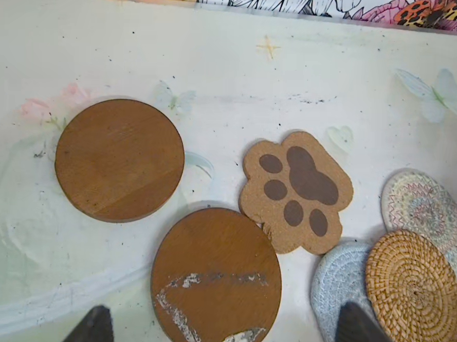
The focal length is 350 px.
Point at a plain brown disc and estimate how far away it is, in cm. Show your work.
Pixel: (121, 147)
Edge pixels: (62, 189), (177, 131)
Size in pixels = √((177 - 62)² + (189 - 131)²) = 129 px
Physical size ≈ 10.8 cm
Distance from the camera = focal length × physical size / size in pixels = 350 × 10.8 / 129 = 29.3 cm
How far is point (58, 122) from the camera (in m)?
0.32
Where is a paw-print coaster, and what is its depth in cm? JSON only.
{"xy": [295, 194], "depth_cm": 34.4}
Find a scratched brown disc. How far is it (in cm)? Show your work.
Pixel: (216, 267)
Edge pixels: (151, 285), (280, 285)
Size in pixels = 280 - 151 = 129 px
Physical size ≈ 10.8 cm
Distance from the camera = focal length × physical size / size in pixels = 350 × 10.8 / 129 = 29.3 cm
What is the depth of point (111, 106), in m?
0.33
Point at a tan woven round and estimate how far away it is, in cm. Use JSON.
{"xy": [412, 282], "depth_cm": 33.1}
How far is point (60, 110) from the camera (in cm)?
32.4
